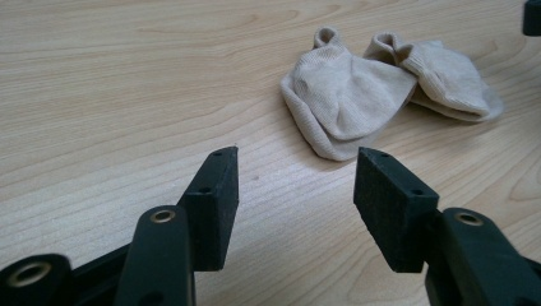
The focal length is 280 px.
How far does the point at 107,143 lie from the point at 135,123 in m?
0.02

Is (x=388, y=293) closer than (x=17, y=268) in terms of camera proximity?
No

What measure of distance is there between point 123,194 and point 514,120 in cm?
28.1

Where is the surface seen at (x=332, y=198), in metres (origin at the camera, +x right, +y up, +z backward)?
(0.035, -0.025, -0.153)

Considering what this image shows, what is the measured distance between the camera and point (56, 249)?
0.394 ft

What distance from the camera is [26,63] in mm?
175

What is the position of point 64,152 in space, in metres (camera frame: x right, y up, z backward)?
(-0.109, 0.000, -0.146)

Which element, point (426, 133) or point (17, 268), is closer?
point (17, 268)

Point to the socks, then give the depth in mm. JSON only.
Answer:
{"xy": [382, 89], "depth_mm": 173}

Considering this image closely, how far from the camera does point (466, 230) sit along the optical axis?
61 millimetres

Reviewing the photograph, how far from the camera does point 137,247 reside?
2.24 inches

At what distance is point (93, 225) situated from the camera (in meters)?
0.13

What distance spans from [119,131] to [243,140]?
0.07 metres

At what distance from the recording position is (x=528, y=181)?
0.18 metres

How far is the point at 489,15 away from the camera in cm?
31.4

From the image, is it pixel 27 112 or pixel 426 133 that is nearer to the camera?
pixel 27 112

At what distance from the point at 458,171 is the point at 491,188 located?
22 mm

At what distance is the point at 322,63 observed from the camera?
0.596 feet
